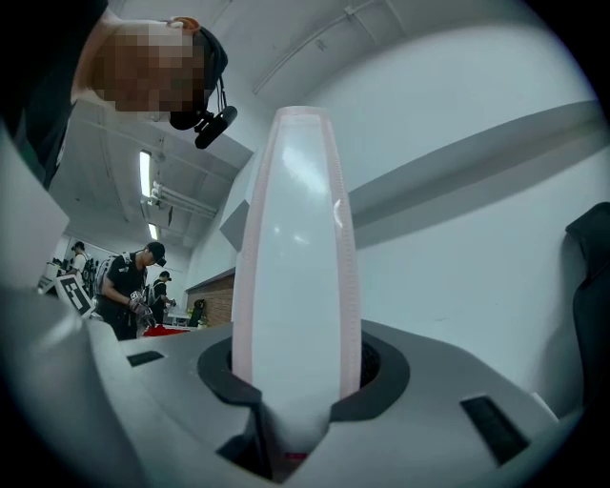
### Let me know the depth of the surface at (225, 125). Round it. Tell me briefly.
19 centimeters or so.

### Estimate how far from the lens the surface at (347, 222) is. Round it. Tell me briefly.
The depth is 7 centimeters.

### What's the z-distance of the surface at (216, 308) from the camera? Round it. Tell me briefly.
It's 159 centimeters away.

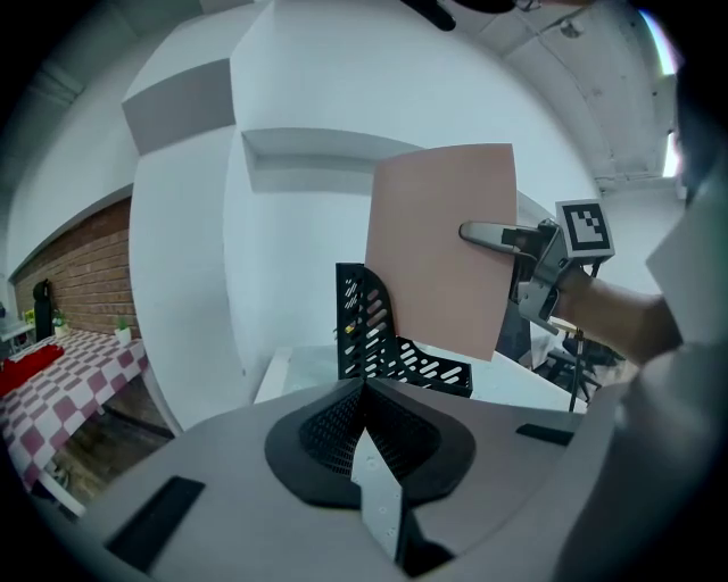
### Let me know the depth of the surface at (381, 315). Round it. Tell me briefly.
29 centimeters or so.

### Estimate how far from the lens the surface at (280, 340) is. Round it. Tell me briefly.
The depth is 62 centimeters.

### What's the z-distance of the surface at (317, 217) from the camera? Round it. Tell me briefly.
It's 58 centimeters away.

